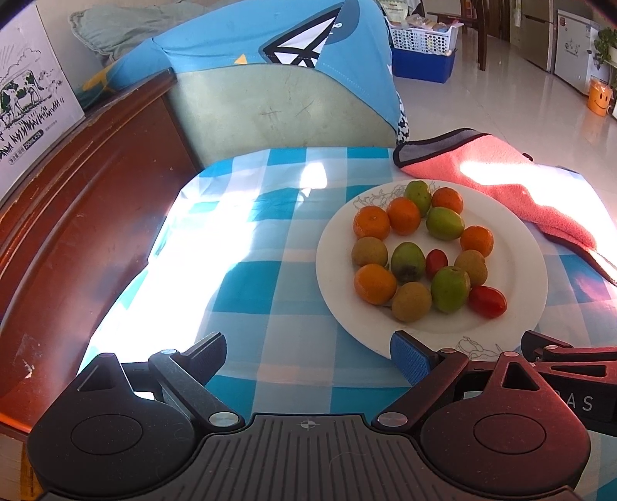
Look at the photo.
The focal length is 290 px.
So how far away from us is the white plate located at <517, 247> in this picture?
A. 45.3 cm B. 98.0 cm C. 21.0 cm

C

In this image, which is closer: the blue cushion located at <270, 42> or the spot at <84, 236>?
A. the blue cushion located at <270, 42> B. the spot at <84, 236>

B

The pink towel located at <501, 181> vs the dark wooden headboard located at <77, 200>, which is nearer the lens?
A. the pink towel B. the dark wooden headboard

B

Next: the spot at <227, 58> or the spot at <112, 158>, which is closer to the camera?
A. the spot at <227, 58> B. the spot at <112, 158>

B

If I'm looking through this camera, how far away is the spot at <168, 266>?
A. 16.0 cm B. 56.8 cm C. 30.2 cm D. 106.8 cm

C

